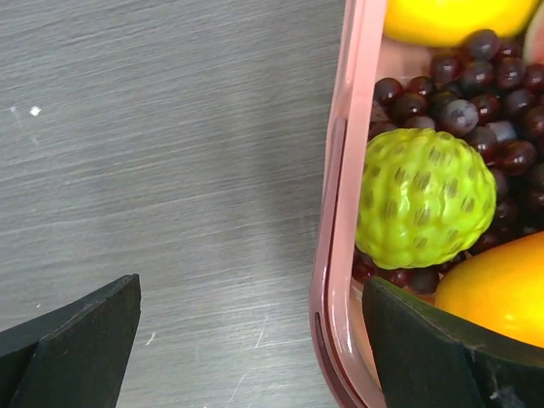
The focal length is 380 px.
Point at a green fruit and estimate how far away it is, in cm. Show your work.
Location: (427, 196)
Edge pixels: (420, 266), (435, 132)
Apparent size = sqrt((435 - 420)**2 + (266 - 132)**2) = 135 px
True size ~ 6.6 cm
Distance = focal length * true size / apparent size = 380 * 6.6 / 135 = 18.6 cm
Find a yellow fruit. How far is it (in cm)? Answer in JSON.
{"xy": [431, 23], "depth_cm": 22.5}
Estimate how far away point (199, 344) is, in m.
0.312
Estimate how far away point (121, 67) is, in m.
0.301
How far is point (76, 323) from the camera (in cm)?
9.7
